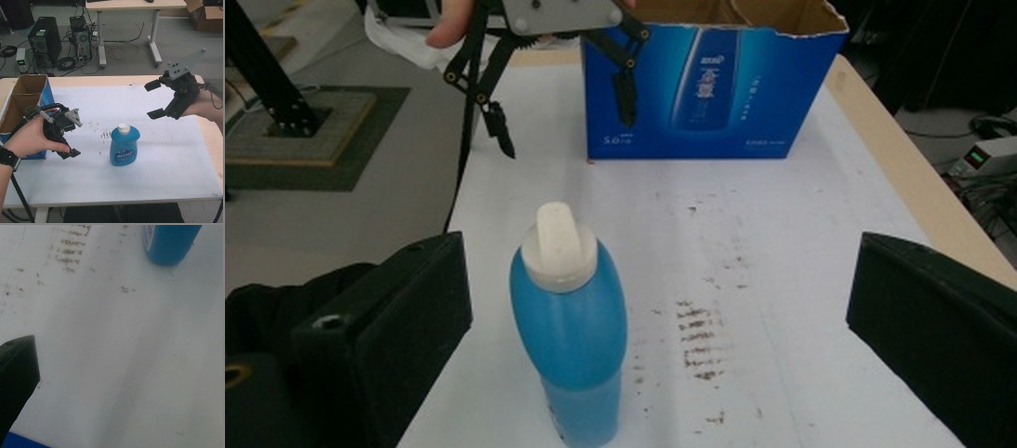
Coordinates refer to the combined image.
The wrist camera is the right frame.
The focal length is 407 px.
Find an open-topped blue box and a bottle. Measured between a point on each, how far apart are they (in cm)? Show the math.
Open-topped blue box: pixel (712, 88), depth ≈ 41.6 cm
Bottle: pixel (571, 337), depth ≈ 17.8 cm
Difference in the image plane ≈ 22.2 cm
Depth difference = 41.6 − 17.8 = 23.8 cm
Distance = √(difference in the image plane² + depth difference²) = √(22.2² + 23.8²) = 32.5 cm
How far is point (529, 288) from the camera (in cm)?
17.9
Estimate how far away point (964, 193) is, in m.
1.346
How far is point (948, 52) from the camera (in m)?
1.592
